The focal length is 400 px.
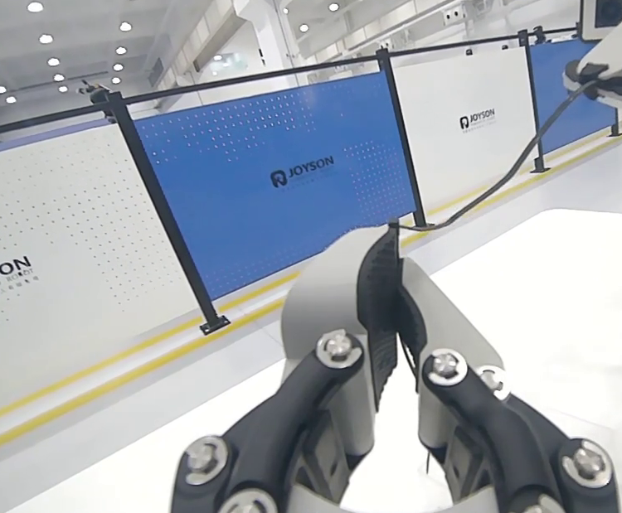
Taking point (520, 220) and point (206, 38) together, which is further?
point (206, 38)

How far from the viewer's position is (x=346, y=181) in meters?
2.455

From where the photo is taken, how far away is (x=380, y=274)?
0.351 ft

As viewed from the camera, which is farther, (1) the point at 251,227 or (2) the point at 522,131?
(2) the point at 522,131

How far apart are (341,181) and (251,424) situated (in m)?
2.419

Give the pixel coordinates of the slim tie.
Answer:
[506,177]

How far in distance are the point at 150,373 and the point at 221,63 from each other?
18.142 feet

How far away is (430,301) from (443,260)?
7.003 feet

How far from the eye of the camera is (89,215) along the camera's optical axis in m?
1.959

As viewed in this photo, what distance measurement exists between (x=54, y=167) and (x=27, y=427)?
1.098 m

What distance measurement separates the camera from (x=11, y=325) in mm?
1914

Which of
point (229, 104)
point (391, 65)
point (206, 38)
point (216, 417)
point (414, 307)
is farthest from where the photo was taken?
point (206, 38)

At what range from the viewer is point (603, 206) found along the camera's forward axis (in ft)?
6.810

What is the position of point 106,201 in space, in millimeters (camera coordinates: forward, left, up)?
(1976, 923, 248)

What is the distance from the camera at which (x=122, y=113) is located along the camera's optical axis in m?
1.923

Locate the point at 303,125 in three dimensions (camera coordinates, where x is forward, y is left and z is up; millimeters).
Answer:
(2322, 39, 751)

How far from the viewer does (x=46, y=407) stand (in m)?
1.901

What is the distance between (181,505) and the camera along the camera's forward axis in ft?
0.233
